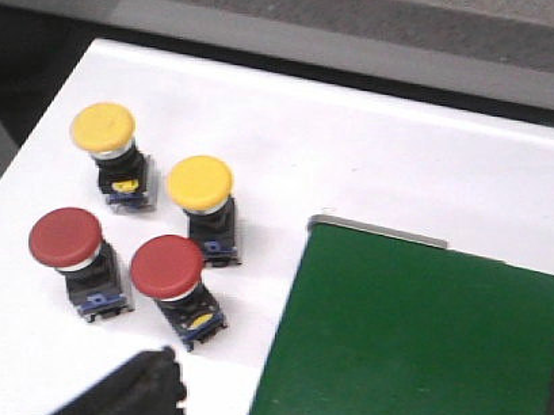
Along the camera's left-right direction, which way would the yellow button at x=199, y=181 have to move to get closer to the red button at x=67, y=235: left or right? Left.
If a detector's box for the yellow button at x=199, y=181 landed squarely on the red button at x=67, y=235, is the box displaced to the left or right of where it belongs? Left.
